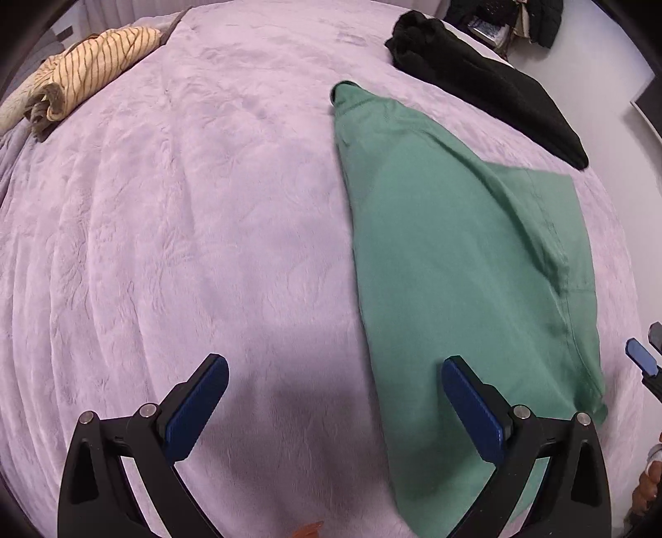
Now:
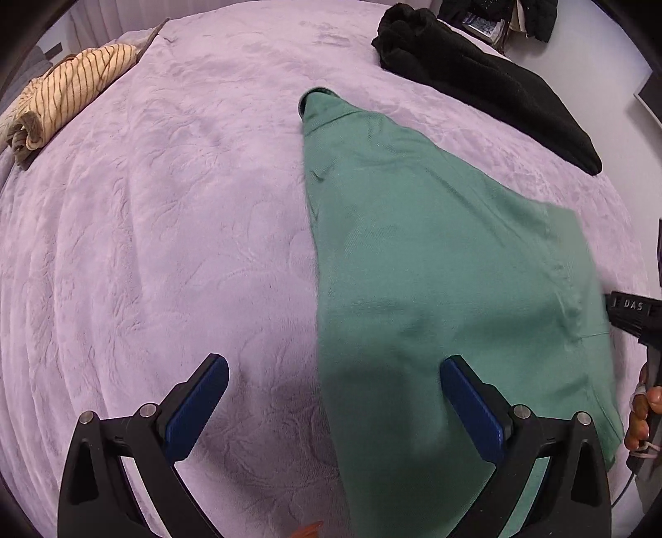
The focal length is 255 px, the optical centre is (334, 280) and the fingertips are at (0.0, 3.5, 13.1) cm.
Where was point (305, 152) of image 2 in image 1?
[337, 127]
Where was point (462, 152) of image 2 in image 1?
[461, 139]
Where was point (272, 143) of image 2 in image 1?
[310, 121]
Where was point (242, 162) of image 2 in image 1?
[286, 132]
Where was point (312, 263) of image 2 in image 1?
[347, 208]
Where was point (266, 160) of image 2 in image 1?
[306, 132]
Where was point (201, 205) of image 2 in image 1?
[252, 162]
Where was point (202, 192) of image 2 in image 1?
[252, 152]
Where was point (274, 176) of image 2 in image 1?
[313, 145]
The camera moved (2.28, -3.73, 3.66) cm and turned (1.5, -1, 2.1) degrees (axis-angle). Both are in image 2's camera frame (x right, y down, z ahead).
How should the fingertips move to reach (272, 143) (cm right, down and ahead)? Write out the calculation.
Match in image 1: (310, 121)
Lens distortion: too large to triangulate
Estimated depth ~ 16.5 cm
Right of the camera ~ -4.6 cm
Down from the camera ~ -10.1 cm
Offset = (right, down, depth) - fingertips = (-4.6, -10.1, 16.5) - (0.0, 3.5, 13.1) = (-4.6, -13.6, 3.4) cm
Between the fingers? no
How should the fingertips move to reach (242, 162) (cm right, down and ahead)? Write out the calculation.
Match in image 1: (286, 132)
Lens distortion: too large to triangulate
Estimated depth ~ 15.7 cm
Right of the camera ~ -6.5 cm
Down from the camera ~ -8.3 cm
Offset = (right, down, depth) - fingertips = (-6.5, -8.3, 15.7) - (0.0, 3.5, 13.1) = (-6.5, -11.8, 2.6) cm
Between the fingers? no
